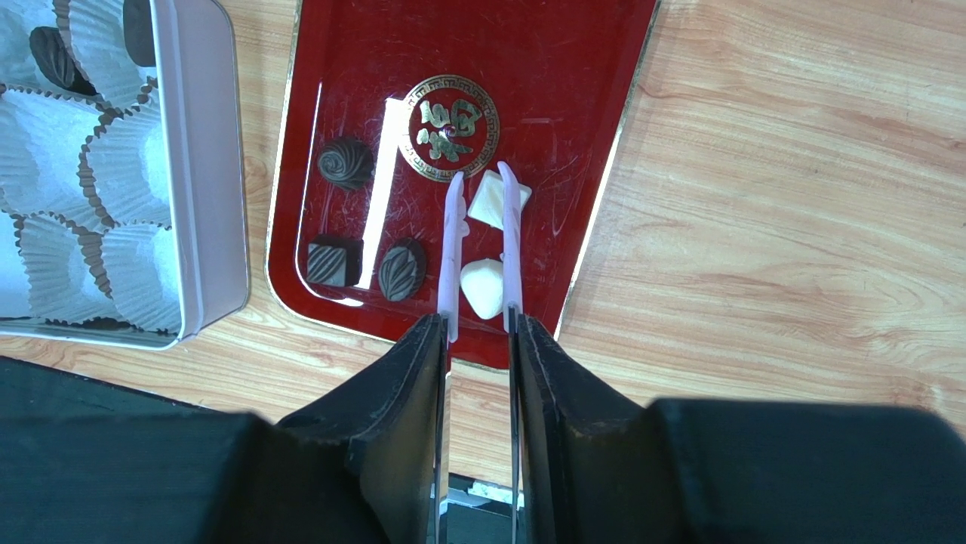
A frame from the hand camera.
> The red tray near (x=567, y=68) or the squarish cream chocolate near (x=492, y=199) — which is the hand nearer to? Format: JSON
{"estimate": "squarish cream chocolate"}
